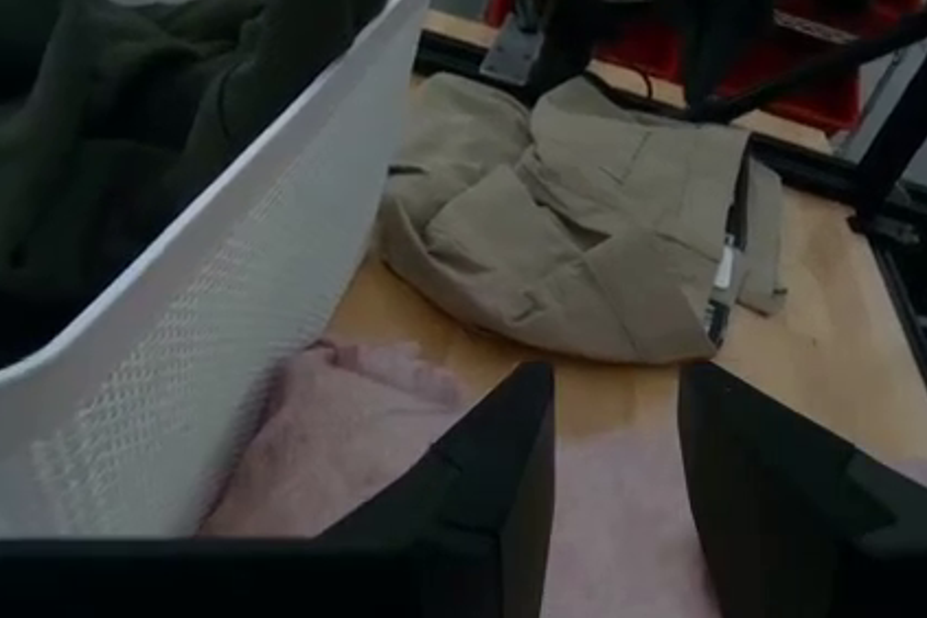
Input: To group a napkin with the dark cloth at (55,108), which side of the photo, left or right, should it be placed on?
Output: Left.
Input: After a horizontal flip (left swapped with right), which half of the image would the part of the dark cloth at (55,108) be in, left or right?
Output: Right.
